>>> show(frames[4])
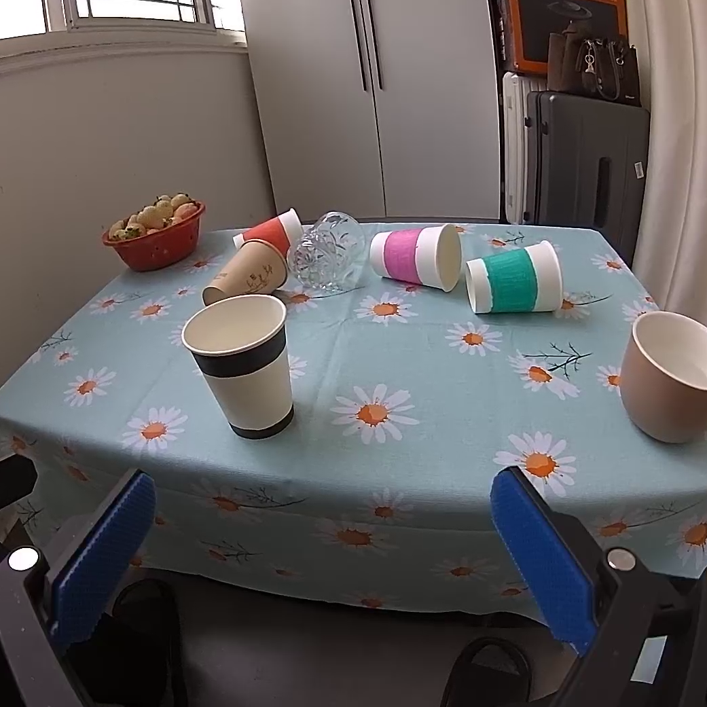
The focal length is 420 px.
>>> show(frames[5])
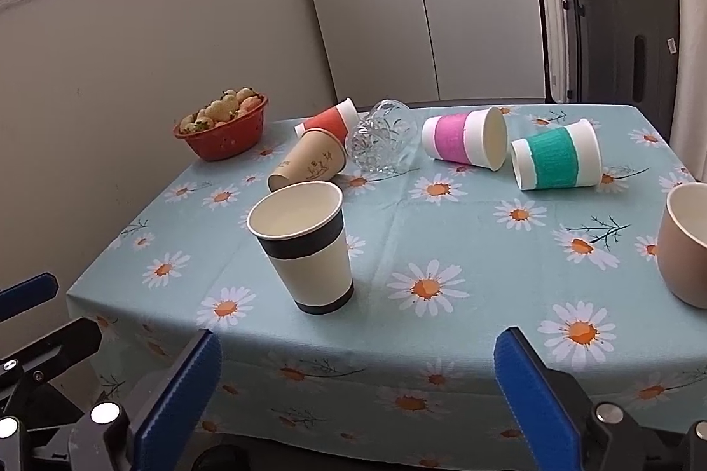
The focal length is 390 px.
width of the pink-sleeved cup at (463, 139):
6 centimetres
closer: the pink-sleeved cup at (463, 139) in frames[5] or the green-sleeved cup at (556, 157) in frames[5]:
the green-sleeved cup
